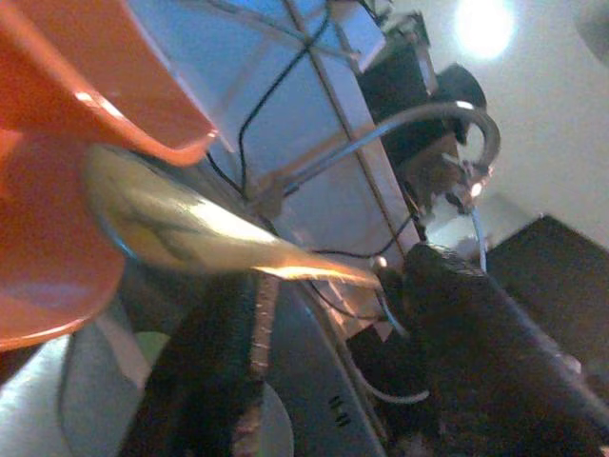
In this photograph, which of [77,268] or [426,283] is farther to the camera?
[77,268]

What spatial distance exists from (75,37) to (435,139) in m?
0.568

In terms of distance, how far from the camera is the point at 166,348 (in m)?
0.069

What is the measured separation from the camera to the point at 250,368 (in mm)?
66

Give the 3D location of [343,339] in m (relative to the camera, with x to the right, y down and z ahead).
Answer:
(0.065, 0.191, 0.667)

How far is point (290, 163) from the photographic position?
573 mm

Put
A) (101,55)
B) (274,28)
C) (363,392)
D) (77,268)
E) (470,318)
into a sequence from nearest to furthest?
1. (470,318)
2. (77,268)
3. (101,55)
4. (274,28)
5. (363,392)

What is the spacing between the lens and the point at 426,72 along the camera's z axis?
2.087 feet

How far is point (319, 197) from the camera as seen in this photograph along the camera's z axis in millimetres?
625

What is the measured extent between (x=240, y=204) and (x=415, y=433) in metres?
0.413

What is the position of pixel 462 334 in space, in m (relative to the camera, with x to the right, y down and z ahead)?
(0.029, 0.019, 0.070)

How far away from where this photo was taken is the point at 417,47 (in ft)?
2.066

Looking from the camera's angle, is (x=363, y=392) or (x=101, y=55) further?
(x=363, y=392)

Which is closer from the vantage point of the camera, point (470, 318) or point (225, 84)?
point (470, 318)

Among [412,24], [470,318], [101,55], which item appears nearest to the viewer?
[470,318]

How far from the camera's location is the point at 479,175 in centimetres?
41.2

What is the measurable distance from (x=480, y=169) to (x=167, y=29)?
382 millimetres

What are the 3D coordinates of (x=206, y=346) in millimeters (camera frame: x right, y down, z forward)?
(-17, 20, 66)

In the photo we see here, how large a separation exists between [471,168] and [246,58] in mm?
295

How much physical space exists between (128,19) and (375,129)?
36.6 cm

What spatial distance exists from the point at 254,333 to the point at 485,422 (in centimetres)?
4.2

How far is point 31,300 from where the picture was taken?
0.123 metres

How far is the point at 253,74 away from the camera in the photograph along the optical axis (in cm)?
47.9
